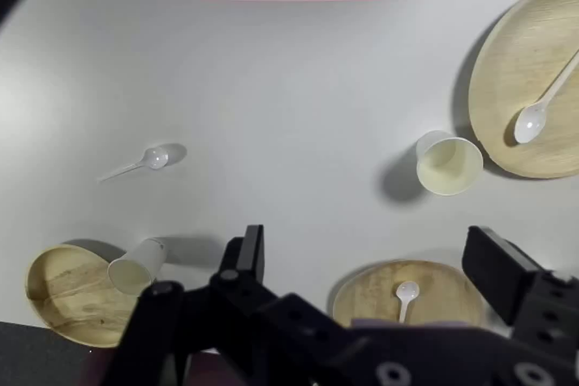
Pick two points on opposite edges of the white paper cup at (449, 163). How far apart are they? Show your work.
Physical size ≈ 8.4 cm
Endpoints: (417, 163), (482, 163)
Apparent size = 482 − 417 = 65 px
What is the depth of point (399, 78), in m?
0.52
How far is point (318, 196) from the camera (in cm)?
60.5
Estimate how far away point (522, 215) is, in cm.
56.7
